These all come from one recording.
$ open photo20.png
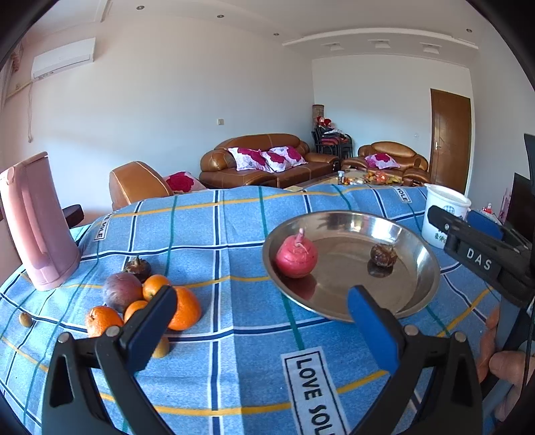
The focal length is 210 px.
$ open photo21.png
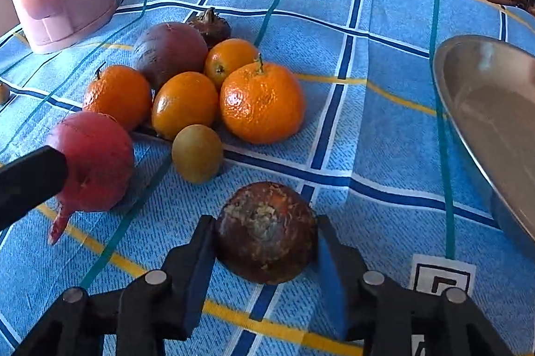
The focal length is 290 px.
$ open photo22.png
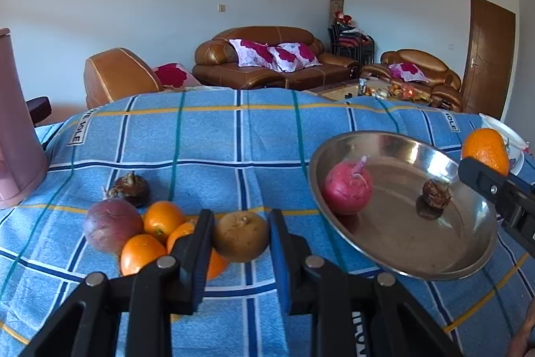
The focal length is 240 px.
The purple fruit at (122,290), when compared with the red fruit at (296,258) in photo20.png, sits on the left.
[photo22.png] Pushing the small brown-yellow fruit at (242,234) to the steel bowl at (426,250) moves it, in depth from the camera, farther
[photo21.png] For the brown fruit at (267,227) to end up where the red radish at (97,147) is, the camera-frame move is 0.075 metres to the left, 0.029 metres up and 0.010 metres forward.
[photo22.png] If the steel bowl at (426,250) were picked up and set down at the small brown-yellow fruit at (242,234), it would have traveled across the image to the left.
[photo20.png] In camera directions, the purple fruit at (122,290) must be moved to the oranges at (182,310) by 0.078 metres to the right, 0.009 metres down and 0.007 metres back.
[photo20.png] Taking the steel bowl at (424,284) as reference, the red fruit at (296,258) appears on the left side in the photo.
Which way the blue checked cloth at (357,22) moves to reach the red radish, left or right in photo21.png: left.
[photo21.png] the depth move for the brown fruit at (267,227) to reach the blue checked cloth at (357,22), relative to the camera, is farther
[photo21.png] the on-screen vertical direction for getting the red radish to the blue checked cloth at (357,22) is up
